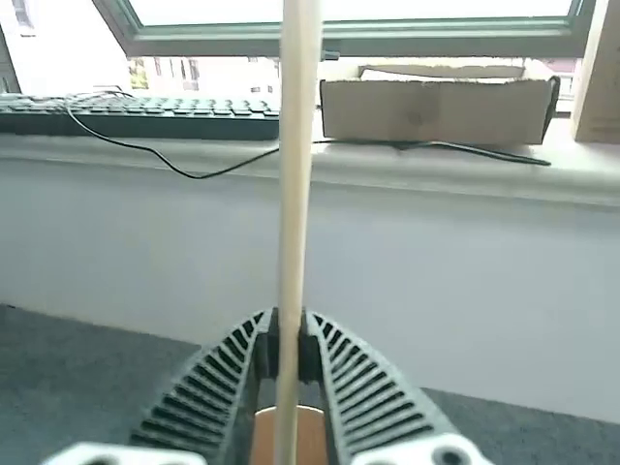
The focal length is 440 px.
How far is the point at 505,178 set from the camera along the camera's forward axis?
0.342 metres

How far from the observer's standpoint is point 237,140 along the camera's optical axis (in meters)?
0.416

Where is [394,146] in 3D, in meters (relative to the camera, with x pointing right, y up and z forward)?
(0.062, 0.074, 0.373)

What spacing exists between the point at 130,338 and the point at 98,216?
0.554 feet

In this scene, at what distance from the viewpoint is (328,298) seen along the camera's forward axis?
0.476 meters

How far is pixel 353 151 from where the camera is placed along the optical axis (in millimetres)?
375

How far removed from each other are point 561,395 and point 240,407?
45.2 cm

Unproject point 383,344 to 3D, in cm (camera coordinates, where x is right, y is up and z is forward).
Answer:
(6.7, -12.3, 48.1)

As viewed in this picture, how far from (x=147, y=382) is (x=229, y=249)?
0.602 ft

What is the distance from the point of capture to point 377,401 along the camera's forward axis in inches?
3.54

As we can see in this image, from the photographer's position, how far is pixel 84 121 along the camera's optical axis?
44.3 centimetres

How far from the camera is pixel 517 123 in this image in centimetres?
33.2

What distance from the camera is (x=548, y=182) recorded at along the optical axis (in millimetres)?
338

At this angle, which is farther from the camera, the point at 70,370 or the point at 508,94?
the point at 70,370

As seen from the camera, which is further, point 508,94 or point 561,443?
point 561,443

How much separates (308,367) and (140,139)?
0.385m

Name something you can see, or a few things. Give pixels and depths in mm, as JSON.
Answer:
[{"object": "cardboard box", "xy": [436, 102], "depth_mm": 343}, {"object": "keyboard", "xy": [137, 106], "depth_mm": 449}, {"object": "white wall", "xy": [465, 272], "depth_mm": 412}]

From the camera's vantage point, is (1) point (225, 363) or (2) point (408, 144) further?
(2) point (408, 144)
